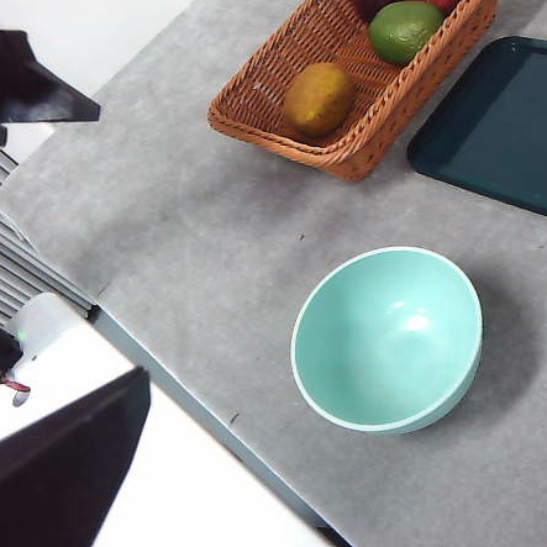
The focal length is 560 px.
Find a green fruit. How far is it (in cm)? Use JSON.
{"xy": [406, 32], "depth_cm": 49.3}
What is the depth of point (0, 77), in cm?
34.7
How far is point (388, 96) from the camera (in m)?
0.442
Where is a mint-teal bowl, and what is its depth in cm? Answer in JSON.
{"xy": [387, 340], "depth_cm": 38.8}
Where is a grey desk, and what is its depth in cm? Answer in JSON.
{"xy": [195, 225], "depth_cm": 54.1}
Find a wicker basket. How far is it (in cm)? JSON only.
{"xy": [357, 138], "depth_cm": 42.6}
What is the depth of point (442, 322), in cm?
37.1
